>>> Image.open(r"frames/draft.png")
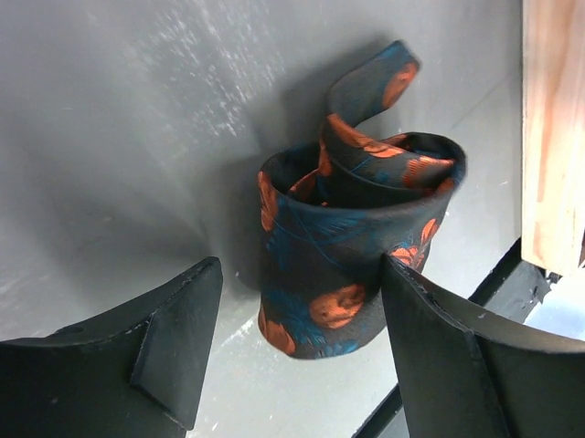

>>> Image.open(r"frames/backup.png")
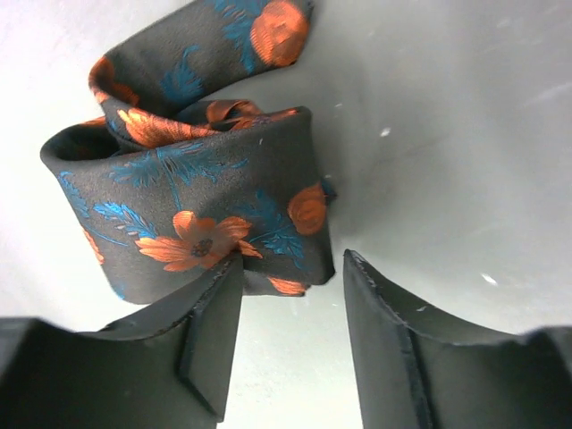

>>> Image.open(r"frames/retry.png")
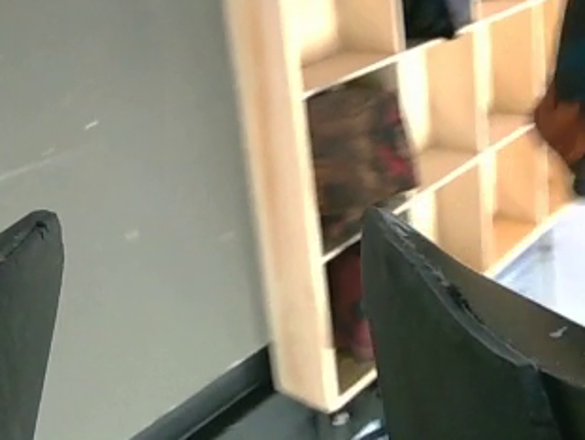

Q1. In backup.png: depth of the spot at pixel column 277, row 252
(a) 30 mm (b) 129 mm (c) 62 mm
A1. (b)

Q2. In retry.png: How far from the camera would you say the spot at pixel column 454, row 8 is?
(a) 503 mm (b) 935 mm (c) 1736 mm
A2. (a)

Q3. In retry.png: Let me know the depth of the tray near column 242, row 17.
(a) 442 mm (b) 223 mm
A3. (a)

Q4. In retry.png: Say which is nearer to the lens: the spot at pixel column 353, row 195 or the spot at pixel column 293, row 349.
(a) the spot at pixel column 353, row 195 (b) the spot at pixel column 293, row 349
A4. (a)

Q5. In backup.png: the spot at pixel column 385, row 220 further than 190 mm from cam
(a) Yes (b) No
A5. (b)

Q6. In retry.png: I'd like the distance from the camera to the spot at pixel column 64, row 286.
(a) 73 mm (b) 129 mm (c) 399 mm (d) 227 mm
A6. (c)

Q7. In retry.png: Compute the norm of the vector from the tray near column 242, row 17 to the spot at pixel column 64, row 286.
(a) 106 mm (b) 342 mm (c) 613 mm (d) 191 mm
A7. (d)

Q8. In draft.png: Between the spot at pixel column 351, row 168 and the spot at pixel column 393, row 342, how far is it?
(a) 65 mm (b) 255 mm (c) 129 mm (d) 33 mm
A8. (a)

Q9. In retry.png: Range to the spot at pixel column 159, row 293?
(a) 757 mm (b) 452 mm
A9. (b)

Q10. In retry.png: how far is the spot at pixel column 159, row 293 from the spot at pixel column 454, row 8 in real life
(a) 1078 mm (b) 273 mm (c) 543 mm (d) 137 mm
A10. (b)

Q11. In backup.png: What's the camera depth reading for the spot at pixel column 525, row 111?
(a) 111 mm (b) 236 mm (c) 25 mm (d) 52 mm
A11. (a)

